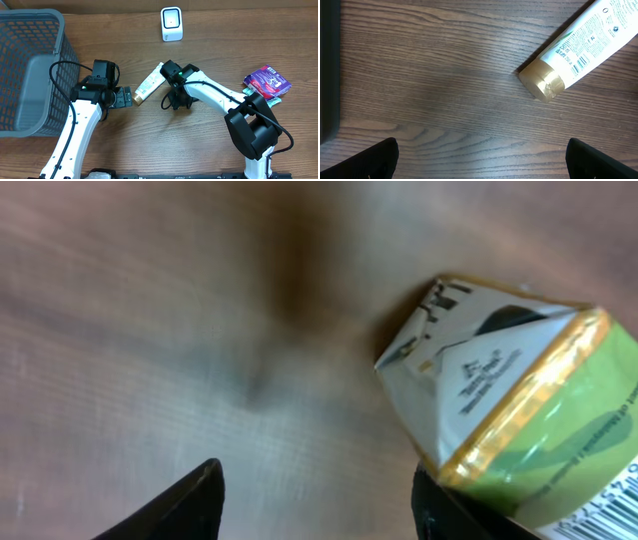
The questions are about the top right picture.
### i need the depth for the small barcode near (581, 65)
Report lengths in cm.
17.0

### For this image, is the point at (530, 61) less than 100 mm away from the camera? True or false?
False.

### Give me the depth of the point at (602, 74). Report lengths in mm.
213

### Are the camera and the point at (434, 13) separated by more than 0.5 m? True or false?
False.

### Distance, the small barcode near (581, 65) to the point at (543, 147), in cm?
12.7

